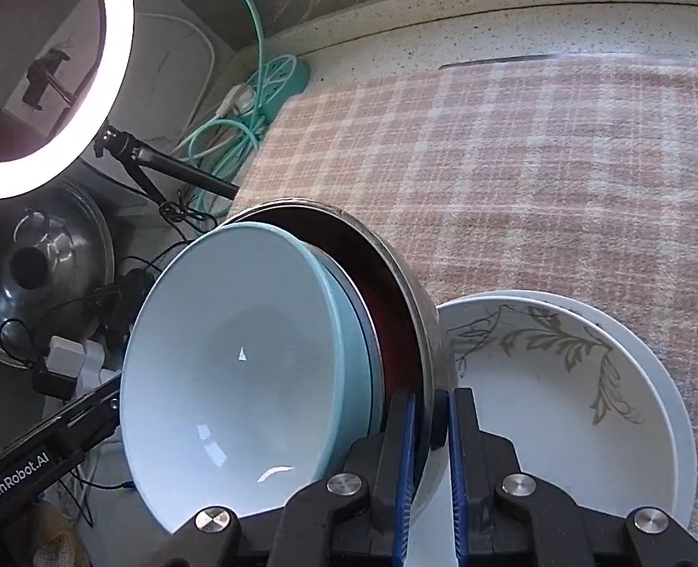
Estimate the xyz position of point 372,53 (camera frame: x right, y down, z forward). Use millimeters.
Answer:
(19, -290, 487)

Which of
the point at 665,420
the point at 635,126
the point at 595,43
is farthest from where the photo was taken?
the point at 595,43

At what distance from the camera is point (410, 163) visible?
1.083 feet

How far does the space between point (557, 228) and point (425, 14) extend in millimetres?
364

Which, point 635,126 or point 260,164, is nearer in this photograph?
point 635,126

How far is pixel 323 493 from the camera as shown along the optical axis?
0.257 feet

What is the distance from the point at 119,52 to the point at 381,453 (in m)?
0.451

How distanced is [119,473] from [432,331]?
557mm

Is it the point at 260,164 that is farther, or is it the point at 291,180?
the point at 260,164

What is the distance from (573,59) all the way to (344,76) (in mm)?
299

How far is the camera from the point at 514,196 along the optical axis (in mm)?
267

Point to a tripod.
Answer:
(13, 52)

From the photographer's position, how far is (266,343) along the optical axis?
0.156 meters

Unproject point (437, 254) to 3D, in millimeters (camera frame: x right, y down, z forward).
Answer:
(59, -20, 285)

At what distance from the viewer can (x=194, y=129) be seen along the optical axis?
60.2cm

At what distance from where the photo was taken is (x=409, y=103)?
1.196 ft

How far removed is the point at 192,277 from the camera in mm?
164

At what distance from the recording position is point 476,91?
32.5 centimetres
